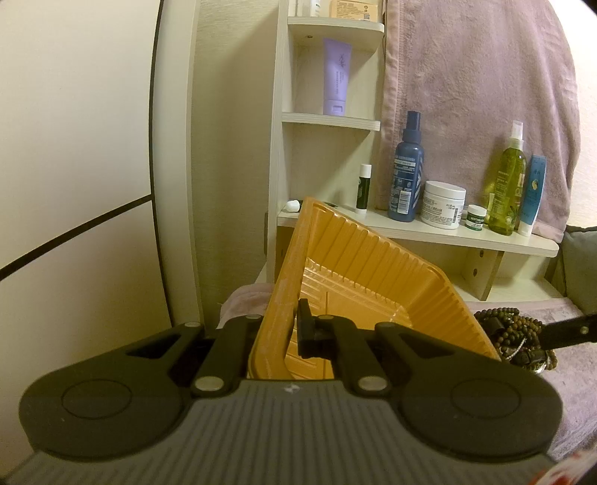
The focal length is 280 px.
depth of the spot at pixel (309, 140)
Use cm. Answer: About 39.6 cm from the camera.
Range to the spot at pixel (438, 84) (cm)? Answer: Depth: 32.0 cm.
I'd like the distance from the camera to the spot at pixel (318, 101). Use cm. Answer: 37.2 cm.
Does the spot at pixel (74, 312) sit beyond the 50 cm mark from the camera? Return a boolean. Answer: False
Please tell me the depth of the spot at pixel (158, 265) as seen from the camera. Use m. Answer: Approximately 0.450 m.
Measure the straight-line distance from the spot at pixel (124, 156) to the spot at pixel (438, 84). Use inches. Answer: Best guess: 18.2 in.
